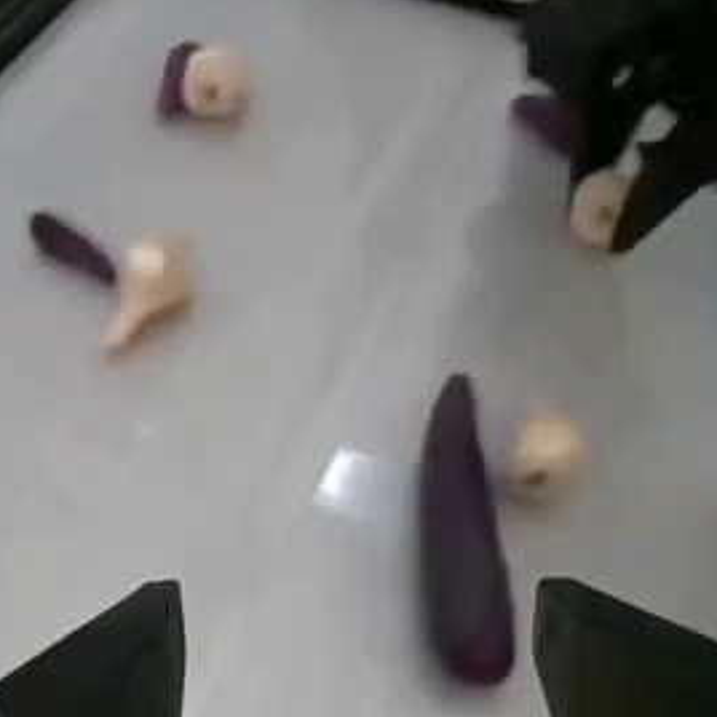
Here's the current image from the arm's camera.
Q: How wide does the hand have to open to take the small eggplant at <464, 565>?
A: 3.1 cm
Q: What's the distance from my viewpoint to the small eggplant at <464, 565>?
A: 35.2 cm
